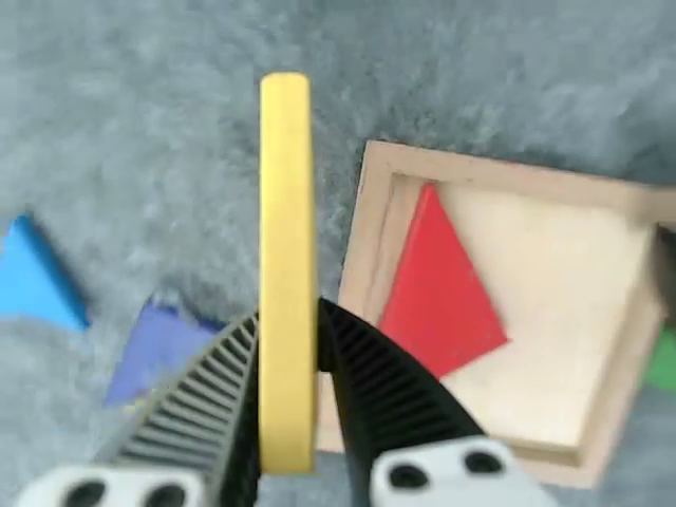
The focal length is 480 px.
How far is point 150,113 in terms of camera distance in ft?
0.603

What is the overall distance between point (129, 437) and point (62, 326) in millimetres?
144

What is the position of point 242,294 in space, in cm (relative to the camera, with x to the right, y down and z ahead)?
(-3.9, 1.6, 19.8)

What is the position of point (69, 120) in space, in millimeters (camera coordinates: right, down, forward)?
(-104, -53, 187)

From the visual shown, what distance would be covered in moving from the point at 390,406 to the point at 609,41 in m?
0.154

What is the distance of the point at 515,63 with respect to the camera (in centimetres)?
17.1

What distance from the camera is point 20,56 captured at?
182mm

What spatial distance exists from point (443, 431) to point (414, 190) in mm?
108

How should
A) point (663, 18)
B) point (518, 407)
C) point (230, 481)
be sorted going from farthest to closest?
1. point (518, 407)
2. point (663, 18)
3. point (230, 481)

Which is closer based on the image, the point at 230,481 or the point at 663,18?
the point at 230,481

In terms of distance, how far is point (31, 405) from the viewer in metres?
0.216

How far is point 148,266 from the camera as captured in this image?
0.197 m

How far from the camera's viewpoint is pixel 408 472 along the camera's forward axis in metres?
0.076

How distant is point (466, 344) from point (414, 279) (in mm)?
35

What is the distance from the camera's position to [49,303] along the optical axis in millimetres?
199

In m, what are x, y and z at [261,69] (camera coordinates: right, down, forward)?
(-0.027, -0.069, 0.177)

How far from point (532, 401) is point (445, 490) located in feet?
0.476

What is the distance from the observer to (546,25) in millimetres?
167

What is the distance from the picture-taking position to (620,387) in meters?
0.189

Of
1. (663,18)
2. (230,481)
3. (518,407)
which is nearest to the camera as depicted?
(230,481)

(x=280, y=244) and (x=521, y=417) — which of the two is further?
(x=521, y=417)

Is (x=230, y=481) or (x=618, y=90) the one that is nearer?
(x=230, y=481)

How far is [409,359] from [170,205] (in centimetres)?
12.9
